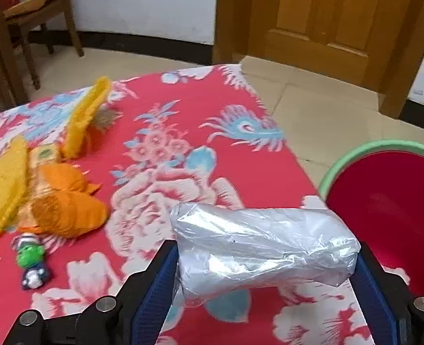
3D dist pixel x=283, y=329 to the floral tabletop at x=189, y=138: 197 millimetres.
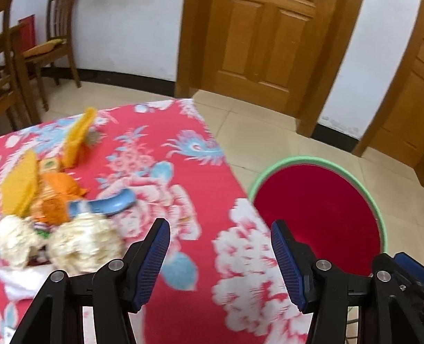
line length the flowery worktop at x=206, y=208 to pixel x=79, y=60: 1958 millimetres.
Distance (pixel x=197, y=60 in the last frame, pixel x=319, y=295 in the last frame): 1525 millimetres.
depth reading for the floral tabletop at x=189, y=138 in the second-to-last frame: 293 millimetres.
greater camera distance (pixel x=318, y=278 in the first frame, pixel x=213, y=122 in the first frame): Pixel x=213, y=122 in the first frame.
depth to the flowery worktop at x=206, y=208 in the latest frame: 239 millimetres.
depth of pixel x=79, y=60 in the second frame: 1434 millimetres.
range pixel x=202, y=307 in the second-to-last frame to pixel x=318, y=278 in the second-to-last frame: 104 millimetres.
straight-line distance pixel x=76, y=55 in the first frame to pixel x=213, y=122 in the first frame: 1811 millimetres.
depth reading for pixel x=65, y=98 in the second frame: 1378 millimetres.
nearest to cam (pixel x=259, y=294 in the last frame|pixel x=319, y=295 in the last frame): Pixel x=319, y=295 in the last frame.
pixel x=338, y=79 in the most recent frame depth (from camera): 1019 millimetres.
